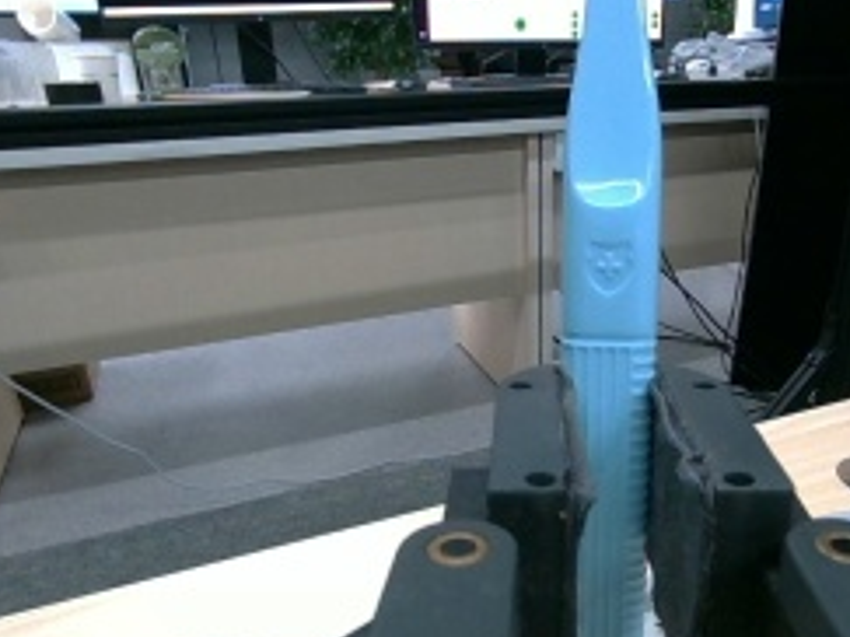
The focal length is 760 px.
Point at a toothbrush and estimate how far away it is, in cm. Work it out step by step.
Location: (610, 306)
Edge pixels: (564, 373), (652, 375)
Apparent size = √((652 - 564)² + (375 - 373)²) = 88 px
True size ≈ 1.1 cm
Distance from the camera = focal length × true size / apparent size = 760 × 1.1 / 88 = 9.5 cm
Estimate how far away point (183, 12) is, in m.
1.720
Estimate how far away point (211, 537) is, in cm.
145.3
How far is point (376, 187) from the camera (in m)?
1.456
